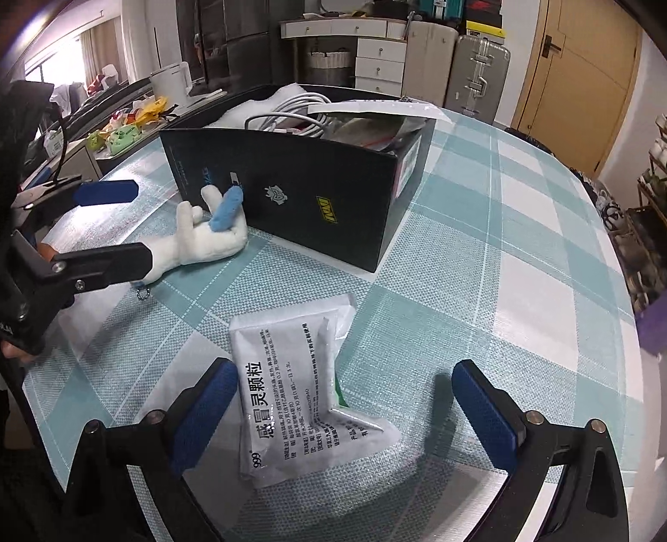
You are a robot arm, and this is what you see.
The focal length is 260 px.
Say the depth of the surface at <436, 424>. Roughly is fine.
10 centimeters
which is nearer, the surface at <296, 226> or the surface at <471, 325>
the surface at <471, 325>
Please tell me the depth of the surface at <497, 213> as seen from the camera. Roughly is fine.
20 centimeters
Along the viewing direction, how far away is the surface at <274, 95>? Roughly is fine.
18 centimeters
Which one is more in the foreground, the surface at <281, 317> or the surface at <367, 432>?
the surface at <367, 432>
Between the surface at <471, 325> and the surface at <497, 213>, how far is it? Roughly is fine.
13 centimeters
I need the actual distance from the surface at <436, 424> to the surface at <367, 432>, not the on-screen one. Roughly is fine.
4 centimeters
